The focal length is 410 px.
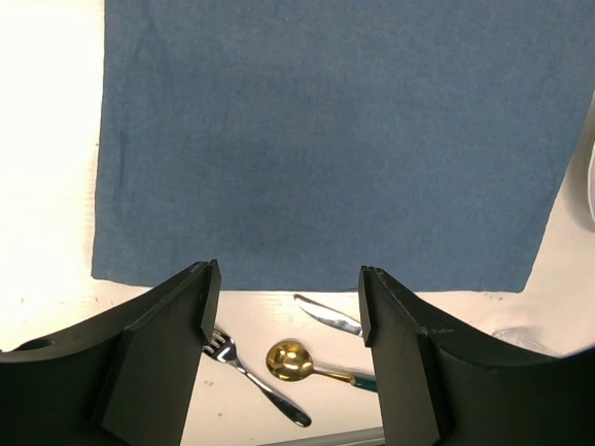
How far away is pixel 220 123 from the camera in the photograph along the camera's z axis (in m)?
0.316

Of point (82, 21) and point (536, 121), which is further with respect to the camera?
point (536, 121)

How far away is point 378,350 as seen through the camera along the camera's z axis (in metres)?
0.121

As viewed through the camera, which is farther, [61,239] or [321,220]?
[321,220]

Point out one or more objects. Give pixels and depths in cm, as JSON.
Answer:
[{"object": "knife", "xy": [328, 313], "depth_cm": 40.6}, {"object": "gold-bowled spoon", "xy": [287, 362], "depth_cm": 40.1}, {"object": "fork", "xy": [252, 373], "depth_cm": 39.6}]

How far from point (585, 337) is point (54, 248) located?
66.6cm

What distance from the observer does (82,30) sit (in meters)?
0.274

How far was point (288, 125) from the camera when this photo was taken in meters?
0.333

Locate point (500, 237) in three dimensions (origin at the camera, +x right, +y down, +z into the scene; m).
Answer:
(0.228, 0.016, 0.447)

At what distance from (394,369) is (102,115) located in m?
0.276

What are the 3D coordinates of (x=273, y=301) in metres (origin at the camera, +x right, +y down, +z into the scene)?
(-0.023, 0.074, 0.382)

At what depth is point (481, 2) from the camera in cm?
36.1

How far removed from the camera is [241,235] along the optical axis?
1.137 ft

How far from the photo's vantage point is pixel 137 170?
1.009ft

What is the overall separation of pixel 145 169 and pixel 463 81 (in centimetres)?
29.5

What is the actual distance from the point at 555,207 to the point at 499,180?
108 millimetres

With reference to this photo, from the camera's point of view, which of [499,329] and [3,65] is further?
[499,329]

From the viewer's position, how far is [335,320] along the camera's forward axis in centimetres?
41.2
